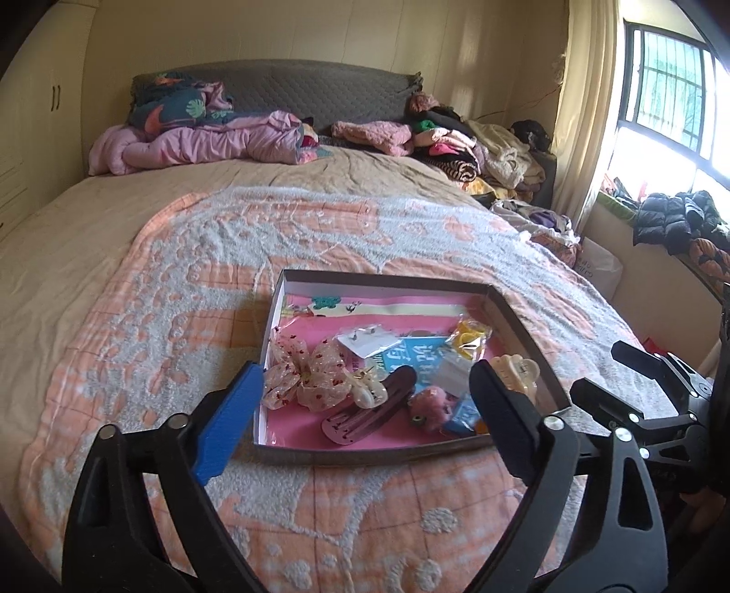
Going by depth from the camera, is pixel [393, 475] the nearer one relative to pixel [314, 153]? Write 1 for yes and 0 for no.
1
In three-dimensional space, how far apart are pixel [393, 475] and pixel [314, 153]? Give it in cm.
It comes to 123 cm.
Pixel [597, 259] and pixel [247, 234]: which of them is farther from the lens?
Looks like pixel [597, 259].
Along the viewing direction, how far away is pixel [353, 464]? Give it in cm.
That's 19 cm.
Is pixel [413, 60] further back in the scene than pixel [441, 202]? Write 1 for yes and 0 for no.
1
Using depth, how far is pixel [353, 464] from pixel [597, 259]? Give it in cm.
Approximately 176 cm.
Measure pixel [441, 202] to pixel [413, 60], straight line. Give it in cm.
Roughly 171 cm.
